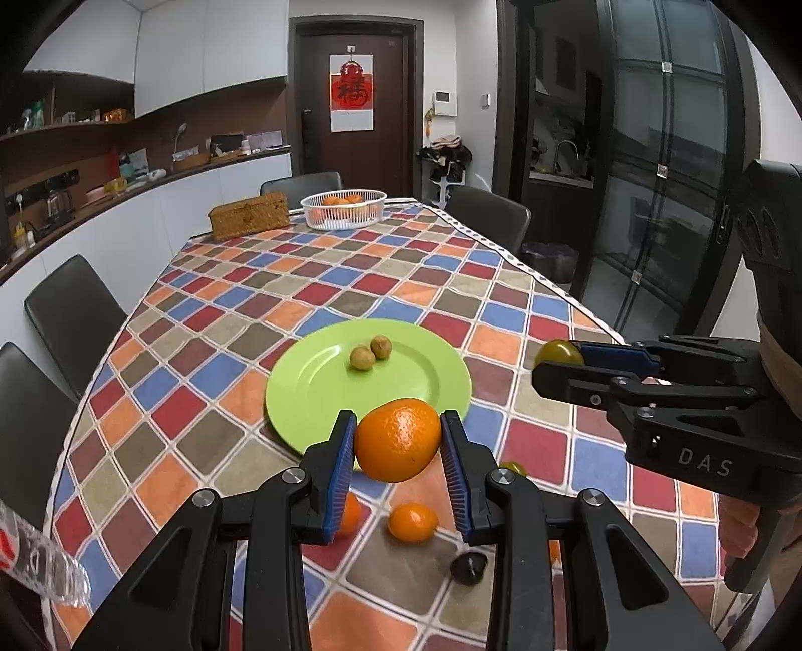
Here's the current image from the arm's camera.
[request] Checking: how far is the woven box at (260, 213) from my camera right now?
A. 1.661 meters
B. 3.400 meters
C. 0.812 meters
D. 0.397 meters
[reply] C. 0.812 meters
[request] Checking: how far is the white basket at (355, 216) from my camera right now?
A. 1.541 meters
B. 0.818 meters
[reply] B. 0.818 meters
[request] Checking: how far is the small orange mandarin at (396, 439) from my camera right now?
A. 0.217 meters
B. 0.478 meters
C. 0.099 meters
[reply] C. 0.099 meters
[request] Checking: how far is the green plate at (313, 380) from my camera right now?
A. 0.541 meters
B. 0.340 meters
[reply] B. 0.340 meters
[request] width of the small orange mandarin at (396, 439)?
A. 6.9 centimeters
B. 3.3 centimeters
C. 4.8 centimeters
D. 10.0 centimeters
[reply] B. 3.3 centimeters
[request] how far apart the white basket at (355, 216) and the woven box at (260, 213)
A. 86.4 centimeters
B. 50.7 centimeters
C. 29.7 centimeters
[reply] C. 29.7 centimeters
